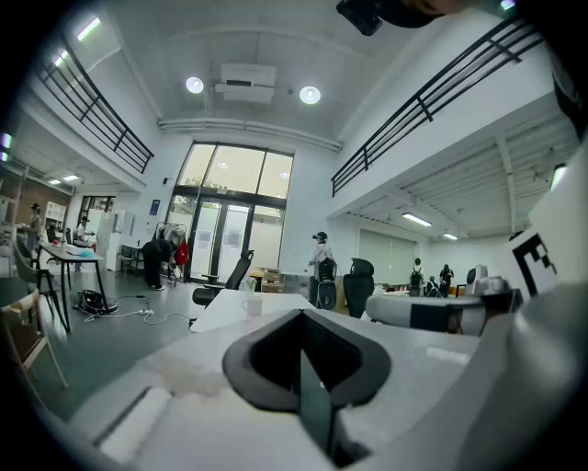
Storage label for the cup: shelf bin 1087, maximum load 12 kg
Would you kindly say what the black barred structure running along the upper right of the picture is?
A balcony railing
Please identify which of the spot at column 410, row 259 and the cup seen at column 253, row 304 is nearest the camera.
The cup seen at column 253, row 304
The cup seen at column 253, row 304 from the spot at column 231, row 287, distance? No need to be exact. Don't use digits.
Four feet
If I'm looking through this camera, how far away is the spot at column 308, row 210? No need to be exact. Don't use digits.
Twelve feet
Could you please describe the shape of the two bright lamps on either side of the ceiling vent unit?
The two lamps are round.
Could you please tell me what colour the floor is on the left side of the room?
Dark greyish green
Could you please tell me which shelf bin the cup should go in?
Shelf bin 1087
